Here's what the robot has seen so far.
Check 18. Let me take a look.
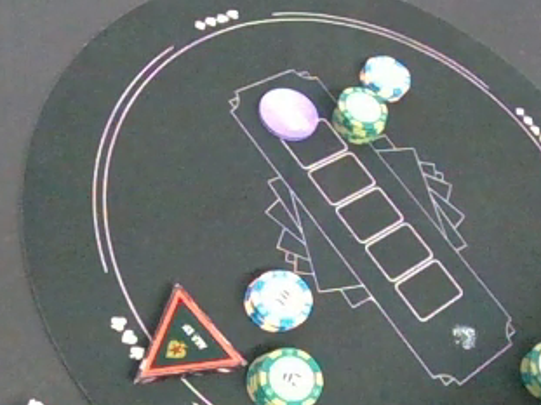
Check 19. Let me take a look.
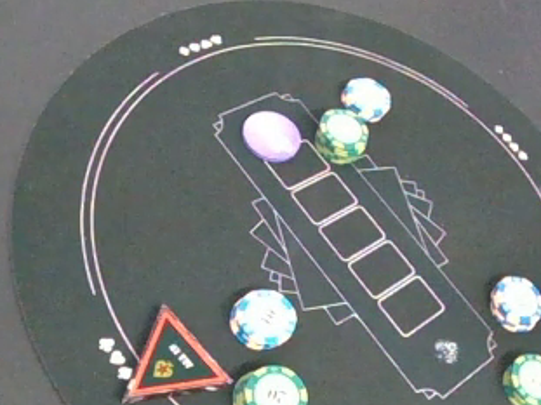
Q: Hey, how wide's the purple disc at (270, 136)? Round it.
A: 5 cm
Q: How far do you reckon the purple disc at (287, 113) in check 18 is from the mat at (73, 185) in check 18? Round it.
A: 17 cm
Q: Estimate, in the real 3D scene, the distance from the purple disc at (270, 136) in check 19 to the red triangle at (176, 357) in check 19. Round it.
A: 20 cm
